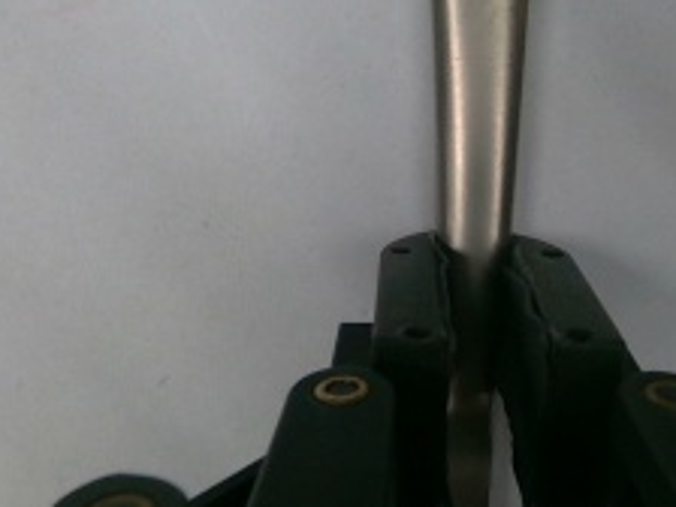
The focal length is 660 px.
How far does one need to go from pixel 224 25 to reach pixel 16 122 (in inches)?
1.42

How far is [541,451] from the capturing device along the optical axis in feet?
0.224

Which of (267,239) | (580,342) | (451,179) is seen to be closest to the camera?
(580,342)

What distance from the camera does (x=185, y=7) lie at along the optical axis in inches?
3.95

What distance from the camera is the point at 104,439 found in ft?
0.382

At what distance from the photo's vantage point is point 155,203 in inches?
4.21

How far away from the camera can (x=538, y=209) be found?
3.71 inches

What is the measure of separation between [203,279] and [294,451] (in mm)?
55

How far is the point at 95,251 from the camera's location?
110 mm

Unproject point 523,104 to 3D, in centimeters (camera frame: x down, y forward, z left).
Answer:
(-2.1, 9.1, -2.6)

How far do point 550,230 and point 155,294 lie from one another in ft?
0.209

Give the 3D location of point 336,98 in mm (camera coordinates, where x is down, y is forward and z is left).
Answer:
(-24, 101, 0)

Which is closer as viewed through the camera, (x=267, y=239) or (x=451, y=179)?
(x=451, y=179)

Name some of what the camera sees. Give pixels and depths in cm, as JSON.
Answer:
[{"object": "metal utensil", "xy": [481, 58], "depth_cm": 8.1}]

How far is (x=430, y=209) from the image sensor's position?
0.092m

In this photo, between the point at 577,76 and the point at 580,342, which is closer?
the point at 580,342

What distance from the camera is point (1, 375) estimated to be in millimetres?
116
